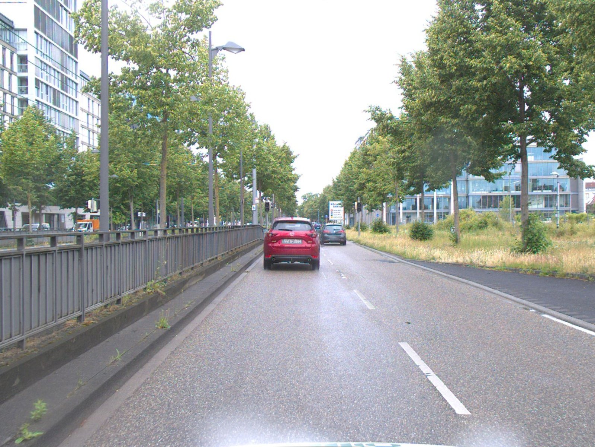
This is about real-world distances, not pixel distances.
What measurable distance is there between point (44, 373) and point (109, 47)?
434cm

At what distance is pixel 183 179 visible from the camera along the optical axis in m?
71.2

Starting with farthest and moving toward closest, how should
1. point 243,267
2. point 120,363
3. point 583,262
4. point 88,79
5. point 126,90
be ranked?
point 243,267
point 583,262
point 88,79
point 126,90
point 120,363

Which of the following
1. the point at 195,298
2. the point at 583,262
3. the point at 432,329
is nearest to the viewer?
the point at 432,329

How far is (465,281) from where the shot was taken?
15358 millimetres

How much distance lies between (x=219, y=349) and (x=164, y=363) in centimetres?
89

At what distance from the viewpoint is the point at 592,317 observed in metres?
9.53

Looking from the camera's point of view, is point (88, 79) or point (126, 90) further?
point (88, 79)

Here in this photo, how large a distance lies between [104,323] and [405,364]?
3417mm

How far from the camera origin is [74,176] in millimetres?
72420

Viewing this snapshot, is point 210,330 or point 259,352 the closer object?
point 259,352

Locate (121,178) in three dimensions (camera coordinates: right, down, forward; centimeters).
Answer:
(-1433, -347, 4960)

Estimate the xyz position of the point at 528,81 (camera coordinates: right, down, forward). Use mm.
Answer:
(9546, -5581, 24451)

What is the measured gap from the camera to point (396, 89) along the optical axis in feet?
109

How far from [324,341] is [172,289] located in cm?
364

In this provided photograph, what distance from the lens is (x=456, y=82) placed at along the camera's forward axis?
21526 mm

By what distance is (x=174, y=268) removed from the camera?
38.1 feet

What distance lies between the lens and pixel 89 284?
6.98 meters

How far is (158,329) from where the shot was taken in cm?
773

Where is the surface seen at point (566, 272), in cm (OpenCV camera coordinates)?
(696, 121, 1530)

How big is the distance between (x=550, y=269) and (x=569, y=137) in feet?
18.5

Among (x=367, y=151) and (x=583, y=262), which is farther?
(x=367, y=151)

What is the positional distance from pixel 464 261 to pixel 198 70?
493 inches
